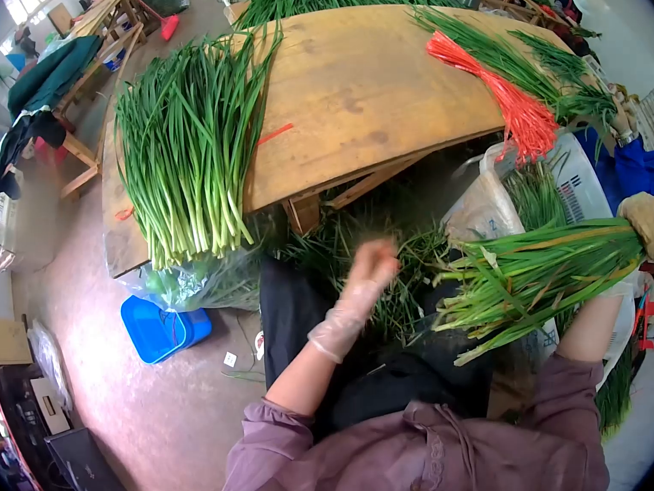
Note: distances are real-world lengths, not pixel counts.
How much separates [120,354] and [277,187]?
3.633 feet

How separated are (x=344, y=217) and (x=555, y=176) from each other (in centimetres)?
70.1

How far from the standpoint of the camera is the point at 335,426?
323 mm

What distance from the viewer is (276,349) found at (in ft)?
1.465

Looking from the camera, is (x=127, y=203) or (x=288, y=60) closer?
(x=127, y=203)

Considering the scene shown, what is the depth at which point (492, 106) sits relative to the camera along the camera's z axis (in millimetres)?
400

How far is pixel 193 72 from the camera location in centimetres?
36.7

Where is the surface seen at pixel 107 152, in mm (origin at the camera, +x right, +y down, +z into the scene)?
(-438, -180, 360)

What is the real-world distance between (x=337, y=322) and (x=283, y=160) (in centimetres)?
23.2

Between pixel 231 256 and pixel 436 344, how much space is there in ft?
1.652

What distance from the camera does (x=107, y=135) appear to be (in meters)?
0.370

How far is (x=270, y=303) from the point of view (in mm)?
495

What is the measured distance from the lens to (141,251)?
0.319 metres

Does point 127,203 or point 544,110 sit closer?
point 127,203

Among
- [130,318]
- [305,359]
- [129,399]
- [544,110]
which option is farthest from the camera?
[129,399]

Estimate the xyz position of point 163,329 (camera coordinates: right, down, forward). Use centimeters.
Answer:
(-61.3, 32.3, 81.2)

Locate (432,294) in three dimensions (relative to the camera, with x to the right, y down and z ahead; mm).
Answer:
(272, 127, 633)

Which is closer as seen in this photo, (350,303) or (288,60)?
(350,303)

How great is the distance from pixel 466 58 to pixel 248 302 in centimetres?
81.7

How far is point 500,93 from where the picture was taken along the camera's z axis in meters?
0.389

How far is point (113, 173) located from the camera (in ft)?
1.133

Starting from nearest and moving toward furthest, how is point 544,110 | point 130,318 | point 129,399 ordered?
point 544,110 < point 130,318 < point 129,399

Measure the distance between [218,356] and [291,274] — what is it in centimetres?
56.6
